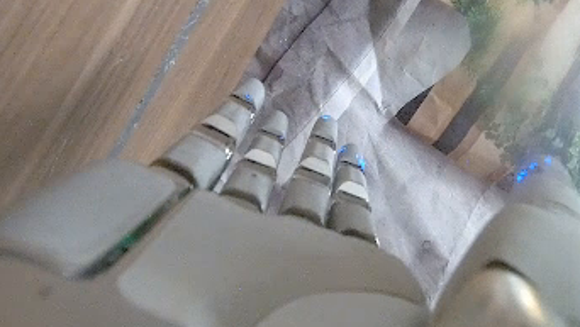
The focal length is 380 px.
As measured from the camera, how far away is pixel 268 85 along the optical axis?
542 millimetres

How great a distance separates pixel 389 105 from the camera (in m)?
0.563

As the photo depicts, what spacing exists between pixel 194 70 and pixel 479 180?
1.467ft

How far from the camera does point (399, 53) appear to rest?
1.783 feet

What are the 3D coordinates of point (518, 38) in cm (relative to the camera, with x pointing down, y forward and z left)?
(-16.9, 50.8, -33.4)

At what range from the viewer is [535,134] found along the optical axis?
0.513 m

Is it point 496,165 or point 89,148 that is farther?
point 496,165

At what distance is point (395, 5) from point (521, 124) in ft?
0.797

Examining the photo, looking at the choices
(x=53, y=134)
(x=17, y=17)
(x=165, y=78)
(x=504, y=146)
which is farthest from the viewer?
(x=504, y=146)

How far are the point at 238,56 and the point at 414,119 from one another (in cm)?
27.7

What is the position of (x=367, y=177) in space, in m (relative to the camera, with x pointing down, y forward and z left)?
(0.017, 0.553, -0.116)

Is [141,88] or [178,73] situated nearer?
[141,88]

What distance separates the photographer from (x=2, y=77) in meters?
0.156

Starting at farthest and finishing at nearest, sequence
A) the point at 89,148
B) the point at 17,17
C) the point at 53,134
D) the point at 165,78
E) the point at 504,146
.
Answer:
the point at 504,146
the point at 165,78
the point at 89,148
the point at 53,134
the point at 17,17

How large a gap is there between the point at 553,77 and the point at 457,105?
0.481ft

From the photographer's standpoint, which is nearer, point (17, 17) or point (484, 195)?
point (17, 17)

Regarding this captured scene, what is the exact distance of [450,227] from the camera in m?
0.566

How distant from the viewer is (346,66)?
0.550 m

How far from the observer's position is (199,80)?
37.3 centimetres

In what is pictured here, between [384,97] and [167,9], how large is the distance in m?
0.392

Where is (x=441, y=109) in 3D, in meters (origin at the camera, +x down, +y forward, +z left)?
(-0.075, 0.543, -0.229)

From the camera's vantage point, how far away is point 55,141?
8.41 inches
